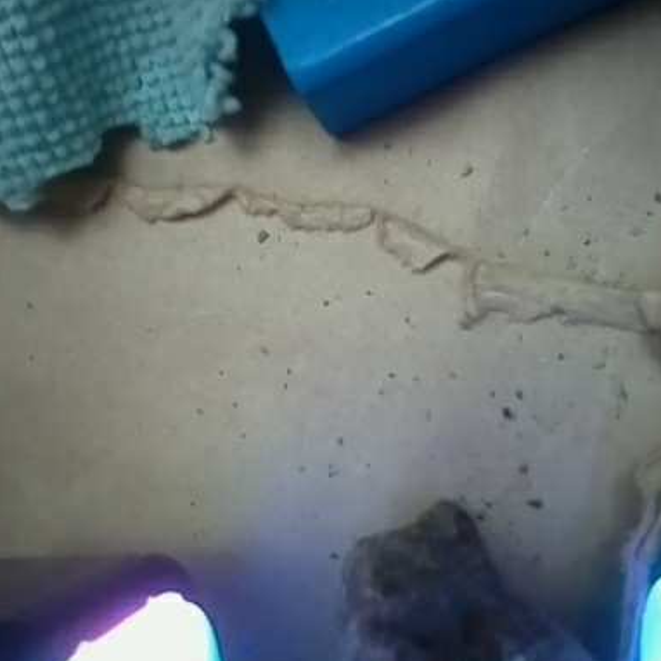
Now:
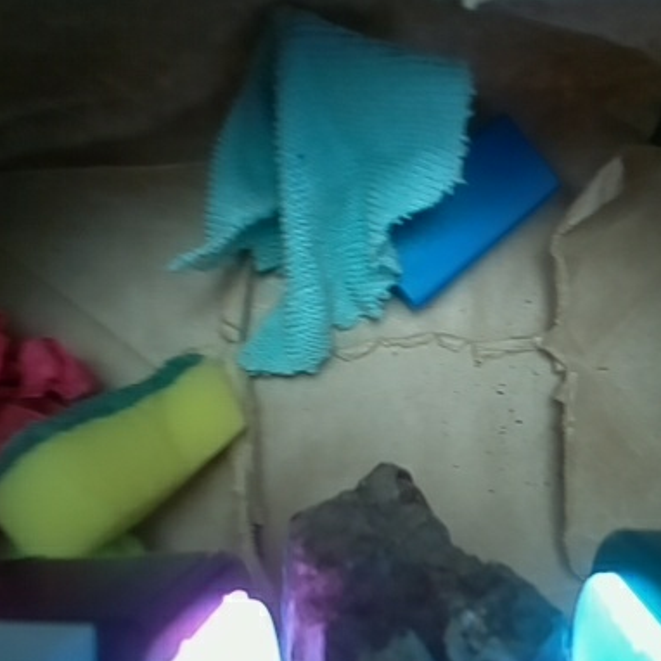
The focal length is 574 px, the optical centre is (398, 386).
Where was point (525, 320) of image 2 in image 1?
[633, 243]
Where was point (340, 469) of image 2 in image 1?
[60, 468]
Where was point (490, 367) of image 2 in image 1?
[502, 340]
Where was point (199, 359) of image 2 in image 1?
out of view
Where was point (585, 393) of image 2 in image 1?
out of view
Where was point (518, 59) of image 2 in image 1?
out of view
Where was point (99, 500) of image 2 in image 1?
out of view
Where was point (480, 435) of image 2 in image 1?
[416, 504]
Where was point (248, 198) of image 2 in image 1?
out of view
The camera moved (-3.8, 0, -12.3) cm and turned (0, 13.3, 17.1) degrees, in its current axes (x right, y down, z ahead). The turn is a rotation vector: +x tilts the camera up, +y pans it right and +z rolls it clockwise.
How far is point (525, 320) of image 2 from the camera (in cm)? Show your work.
In image 1: (633, 243)
Lens distortion: small
Corrected for the turn = (633, 243) rotated by (0, -13.3, -17.1) degrees = (442, 211)
Parallax in y = 211 - 320 = -109 px
Pixels from centre = 211 - 386 = -175 px
Depth = (focal length × move down - pixels from centre × move ahead) / parallax = (574 × 0 - (-175) × (-12.3)) / (-109) = (0 - 2152.5) / (-109) = -2152.5 / (-109) = 19.7 cm
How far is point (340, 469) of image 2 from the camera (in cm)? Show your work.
In image 1: (60, 468)
Lens distortion: too large to triangulate
Depth by eye ≈ 18.7 cm
